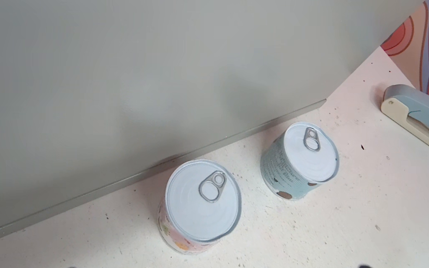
Input: The blue can at [299, 159] closer than the pink can at [201, 204]? Answer in JSON.
Output: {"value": false}
Input: Tell me the distance from the viewpoint to point [110, 40]. Use centimeters. Answer in JSON.
Output: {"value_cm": 13.3}
Input: Of point [284, 35] and point [221, 221], which one is farther from the camera? Answer in JSON.
Output: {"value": "point [221, 221]"}
Input: Is point [383, 100] more remote from the camera than point [314, 12]? Answer in JSON.
Output: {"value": true}
Input: how far apart the blue can at [299, 159] and the pink can at [201, 204]
Use centimeters. Answer in JSON.
Output: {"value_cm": 12.7}
Input: Point [383, 100] and point [110, 40]: distance, in centimeters? Answer in JSON.
Output: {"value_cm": 50.7}
